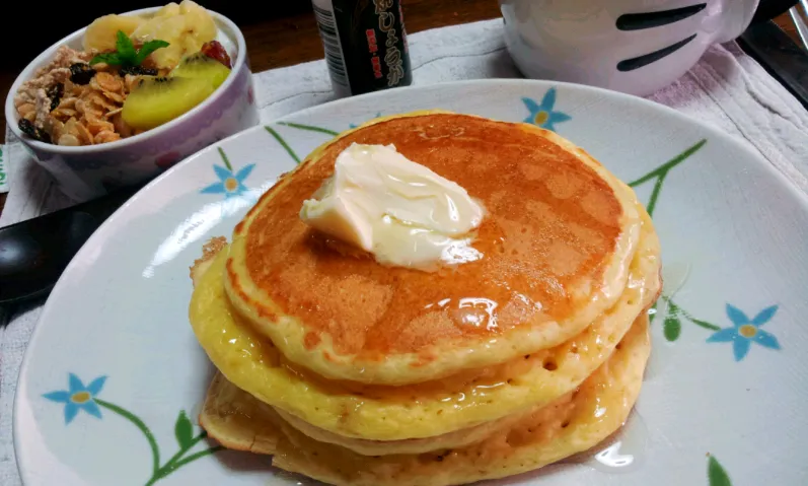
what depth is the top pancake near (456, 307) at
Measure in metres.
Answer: About 0.196 m.
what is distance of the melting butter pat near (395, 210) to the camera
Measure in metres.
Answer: About 0.210 m.
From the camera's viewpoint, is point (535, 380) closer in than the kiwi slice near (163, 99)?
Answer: Yes.
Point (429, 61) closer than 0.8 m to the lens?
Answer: Yes.
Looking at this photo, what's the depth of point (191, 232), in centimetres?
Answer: Depth: 27.8 cm.
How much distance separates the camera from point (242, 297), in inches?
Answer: About 8.5 in.
